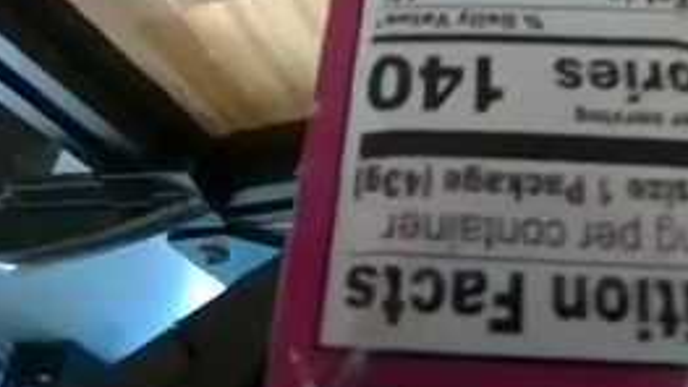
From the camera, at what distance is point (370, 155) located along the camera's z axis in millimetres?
60

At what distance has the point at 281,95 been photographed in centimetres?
22.5

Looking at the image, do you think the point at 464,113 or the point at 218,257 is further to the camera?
the point at 218,257

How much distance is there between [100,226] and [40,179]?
23mm

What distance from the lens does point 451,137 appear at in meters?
0.060

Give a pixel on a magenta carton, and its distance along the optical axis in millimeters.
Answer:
[571, 103], 61 millimeters

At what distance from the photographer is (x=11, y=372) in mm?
3037

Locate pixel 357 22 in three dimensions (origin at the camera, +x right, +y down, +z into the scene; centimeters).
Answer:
(0.1, -1.4, 6.7)

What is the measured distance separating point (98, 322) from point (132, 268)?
1.635 feet

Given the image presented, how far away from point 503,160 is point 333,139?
0.040 ft

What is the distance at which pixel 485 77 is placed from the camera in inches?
2.46

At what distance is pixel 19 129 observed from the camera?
0.242 meters

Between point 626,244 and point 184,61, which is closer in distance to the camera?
point 626,244

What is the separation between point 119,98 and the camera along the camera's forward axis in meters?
0.210

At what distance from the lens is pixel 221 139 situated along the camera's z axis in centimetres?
23.6

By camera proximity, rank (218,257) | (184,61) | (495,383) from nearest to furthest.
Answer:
(495,383), (184,61), (218,257)

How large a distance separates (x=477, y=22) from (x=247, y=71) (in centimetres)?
15.9

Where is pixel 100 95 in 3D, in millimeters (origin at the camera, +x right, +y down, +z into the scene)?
(-56, -23, 204)
